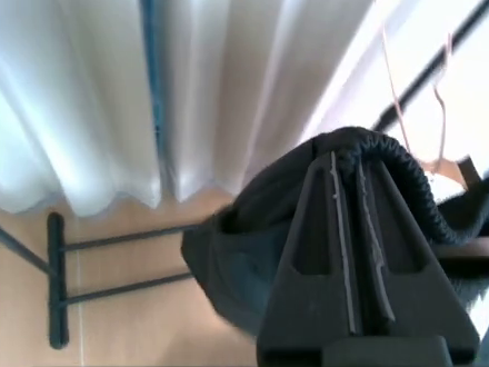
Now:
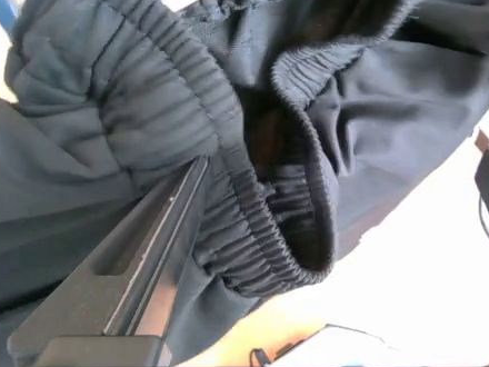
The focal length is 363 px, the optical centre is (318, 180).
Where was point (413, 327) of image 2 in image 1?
out of view
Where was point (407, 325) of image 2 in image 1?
out of view
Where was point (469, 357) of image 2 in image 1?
out of view
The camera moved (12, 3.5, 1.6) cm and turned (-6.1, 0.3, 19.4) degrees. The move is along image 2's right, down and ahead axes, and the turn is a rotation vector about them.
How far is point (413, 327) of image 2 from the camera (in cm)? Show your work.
Same point in image 1: out of view, so can't triangulate
Estimated depth ≈ 124.6 cm
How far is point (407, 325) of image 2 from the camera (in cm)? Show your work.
Same point in image 1: out of view, so can't triangulate
Estimated depth ≈ 124.6 cm
